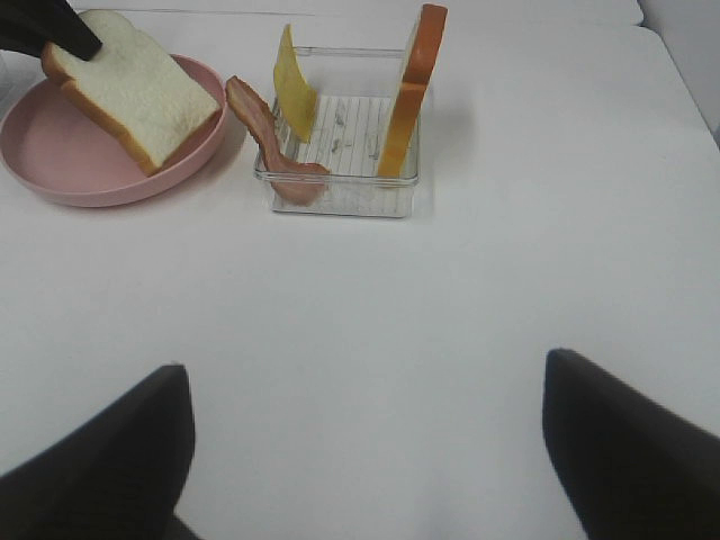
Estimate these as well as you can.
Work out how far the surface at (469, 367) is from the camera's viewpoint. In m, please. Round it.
Roughly 0.39m.
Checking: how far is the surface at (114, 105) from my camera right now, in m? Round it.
Roughly 0.47m.
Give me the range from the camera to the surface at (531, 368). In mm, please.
Roughly 385mm.
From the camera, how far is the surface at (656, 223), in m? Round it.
Roughly 0.47m.
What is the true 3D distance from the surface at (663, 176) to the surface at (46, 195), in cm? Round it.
Roughly 53cm.
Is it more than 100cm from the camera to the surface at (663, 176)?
No.
